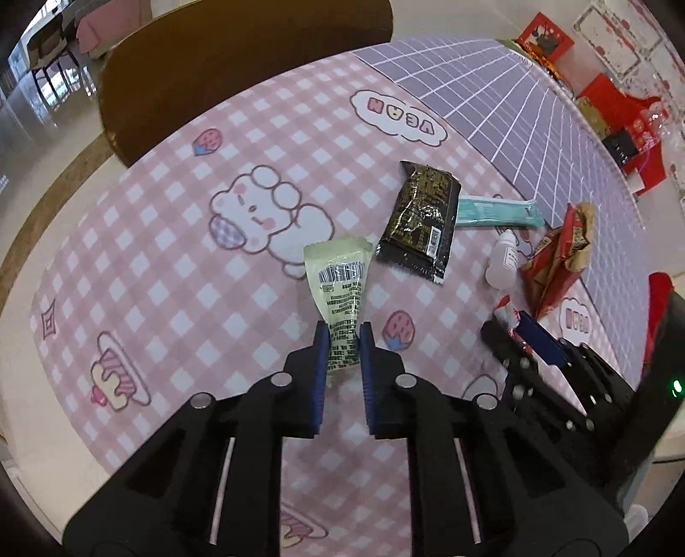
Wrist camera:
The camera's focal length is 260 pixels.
Q: Along the viewing direction, how far away is the spot at pixel 530,90 (centimeters)?
A: 36.7cm
Q: How far do you reckon the spot at pixel 495,98 is from the spot at pixel 323,154 (centimeters)?
A: 30.7cm
Q: Please tell me the depth of the spot at pixel 427,175 as seen from the camera. In centimeters, please.
A: 18.3cm
Q: Could you estimate how far the spot at pixel 366,119 is from the camera (centimeters)?
A: 20.0cm
